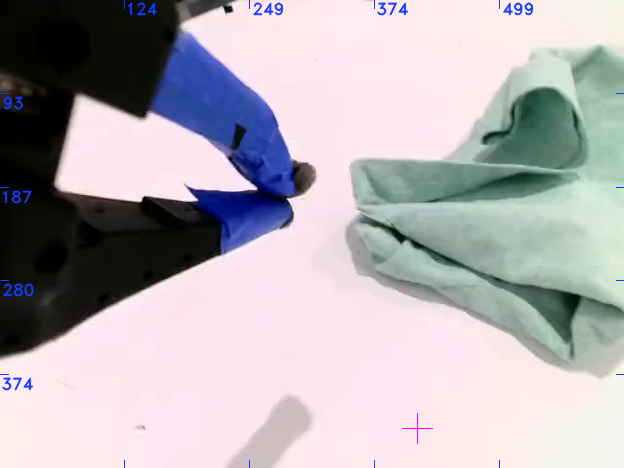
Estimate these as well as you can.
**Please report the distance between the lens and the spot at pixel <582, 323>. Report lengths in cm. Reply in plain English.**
The spot at pixel <582, 323> is at a depth of 15.6 cm.

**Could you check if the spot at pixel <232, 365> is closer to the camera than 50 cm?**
Yep.

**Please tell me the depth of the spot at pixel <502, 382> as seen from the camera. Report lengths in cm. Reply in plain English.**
The estimated depth of the spot at pixel <502, 382> from the camera is 15.0 cm.

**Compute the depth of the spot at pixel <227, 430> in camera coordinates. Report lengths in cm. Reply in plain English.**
Relative to the camera, the spot at pixel <227, 430> sits at a depth of 17.2 cm.

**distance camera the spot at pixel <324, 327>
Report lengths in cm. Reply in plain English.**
From the lens, the spot at pixel <324, 327> is about 19.9 cm away.

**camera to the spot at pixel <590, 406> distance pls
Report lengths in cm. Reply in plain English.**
From the viewpoint of this photo, the spot at pixel <590, 406> is 13.5 cm away.

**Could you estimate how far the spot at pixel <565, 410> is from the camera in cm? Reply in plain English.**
The estimated depth of the spot at pixel <565, 410> from the camera is 13.6 cm.

